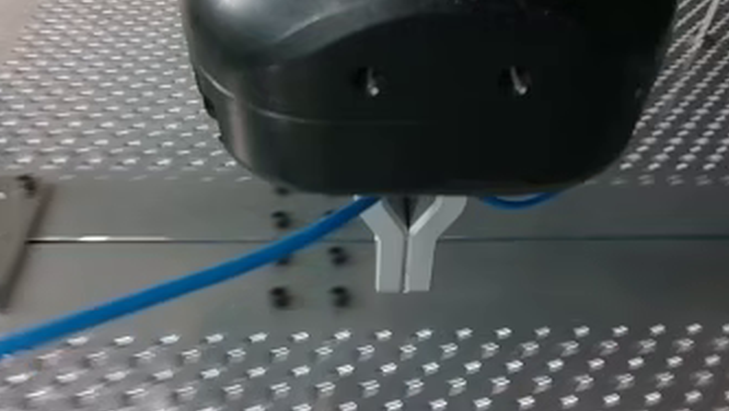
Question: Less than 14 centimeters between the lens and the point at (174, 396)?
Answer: Nope.

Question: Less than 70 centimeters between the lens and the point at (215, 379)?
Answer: Yep.

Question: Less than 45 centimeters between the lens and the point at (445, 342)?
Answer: Yep.

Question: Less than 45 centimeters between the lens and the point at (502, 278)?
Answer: Yep.

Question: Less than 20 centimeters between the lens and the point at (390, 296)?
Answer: Nope.

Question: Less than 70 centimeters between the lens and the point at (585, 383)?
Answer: Yep.

